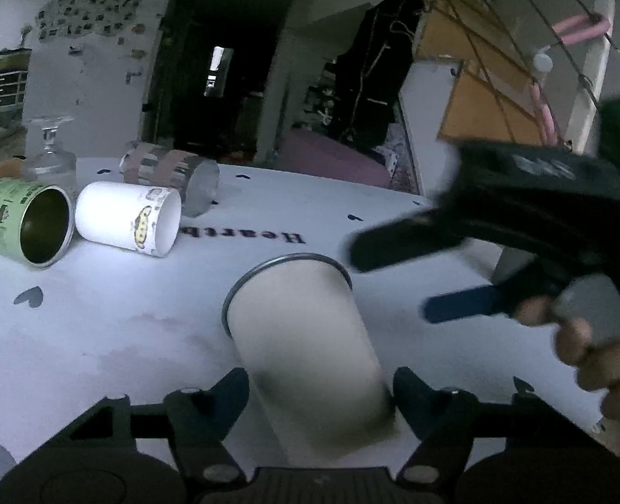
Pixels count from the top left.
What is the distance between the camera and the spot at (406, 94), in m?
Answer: 0.952
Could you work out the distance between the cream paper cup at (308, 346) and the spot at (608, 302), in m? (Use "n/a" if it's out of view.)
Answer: 0.130
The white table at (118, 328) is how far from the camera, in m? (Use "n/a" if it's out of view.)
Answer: 0.193
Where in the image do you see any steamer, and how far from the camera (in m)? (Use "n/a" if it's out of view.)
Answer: n/a
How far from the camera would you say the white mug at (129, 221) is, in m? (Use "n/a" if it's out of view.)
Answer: 0.250
